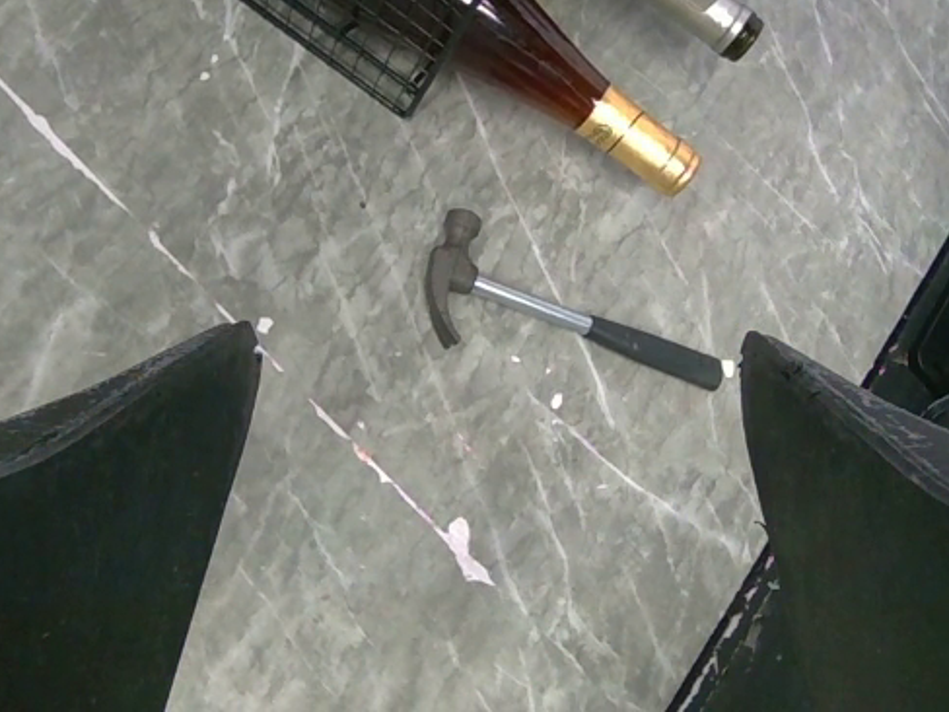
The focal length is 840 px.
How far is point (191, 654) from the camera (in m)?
0.318
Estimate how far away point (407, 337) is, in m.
0.392
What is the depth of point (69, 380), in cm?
33.1
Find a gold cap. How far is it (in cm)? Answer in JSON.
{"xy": [621, 129], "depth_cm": 41.7}
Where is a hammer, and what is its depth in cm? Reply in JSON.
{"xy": [685, 362], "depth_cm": 43.9}
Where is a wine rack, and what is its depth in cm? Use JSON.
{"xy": [391, 59], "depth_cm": 43.1}
